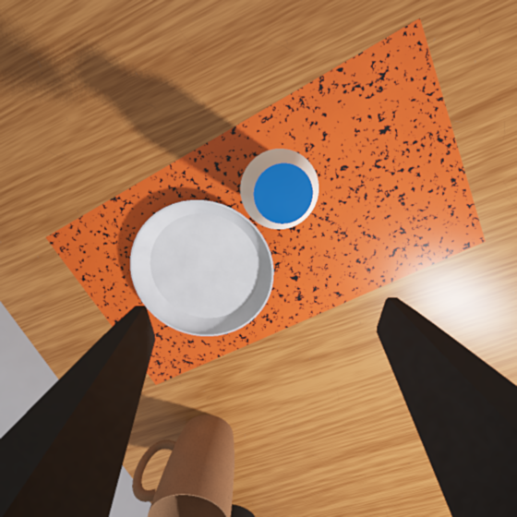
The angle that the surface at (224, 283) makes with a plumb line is 90 degrees.
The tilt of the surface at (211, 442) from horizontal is 85 degrees.
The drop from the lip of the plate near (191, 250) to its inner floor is 1.5 centimeters.
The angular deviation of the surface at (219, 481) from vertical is 1 degree.
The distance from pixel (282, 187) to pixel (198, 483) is 31.4 centimeters.
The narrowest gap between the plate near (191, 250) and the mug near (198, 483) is 13.2 centimeters.
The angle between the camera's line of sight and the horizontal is 73 degrees.
